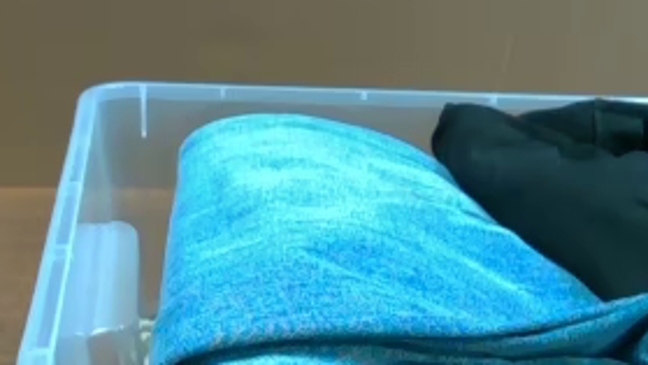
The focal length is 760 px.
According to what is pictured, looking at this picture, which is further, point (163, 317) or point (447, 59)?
point (447, 59)

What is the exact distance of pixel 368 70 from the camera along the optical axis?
608 millimetres

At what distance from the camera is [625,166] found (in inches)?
13.33

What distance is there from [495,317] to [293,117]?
0.200 m

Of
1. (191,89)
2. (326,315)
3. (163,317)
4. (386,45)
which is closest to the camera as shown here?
(326,315)

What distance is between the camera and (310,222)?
0.876 ft

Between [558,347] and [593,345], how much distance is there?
0.035ft

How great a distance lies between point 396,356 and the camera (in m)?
0.205

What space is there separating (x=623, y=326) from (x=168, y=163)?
0.879 feet

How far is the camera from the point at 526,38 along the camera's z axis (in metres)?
0.618

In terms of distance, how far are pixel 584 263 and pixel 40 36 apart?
42.5 cm

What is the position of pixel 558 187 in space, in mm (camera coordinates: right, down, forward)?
(103, 2, 330)

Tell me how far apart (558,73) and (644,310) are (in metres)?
0.450

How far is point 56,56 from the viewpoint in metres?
0.564

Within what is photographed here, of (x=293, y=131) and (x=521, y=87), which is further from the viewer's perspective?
(x=521, y=87)

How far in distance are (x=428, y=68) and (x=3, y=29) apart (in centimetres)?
31.7

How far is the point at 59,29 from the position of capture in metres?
0.557

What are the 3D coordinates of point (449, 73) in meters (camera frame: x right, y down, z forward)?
(0.101, -0.086, 0.620)

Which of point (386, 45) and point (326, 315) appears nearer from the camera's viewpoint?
point (326, 315)

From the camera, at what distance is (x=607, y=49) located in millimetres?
633

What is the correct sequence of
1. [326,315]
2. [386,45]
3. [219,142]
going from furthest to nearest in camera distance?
[386,45]
[219,142]
[326,315]

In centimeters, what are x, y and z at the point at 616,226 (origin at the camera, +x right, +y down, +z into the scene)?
(11.5, 1.8, 29.5)

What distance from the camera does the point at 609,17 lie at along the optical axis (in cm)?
62.2
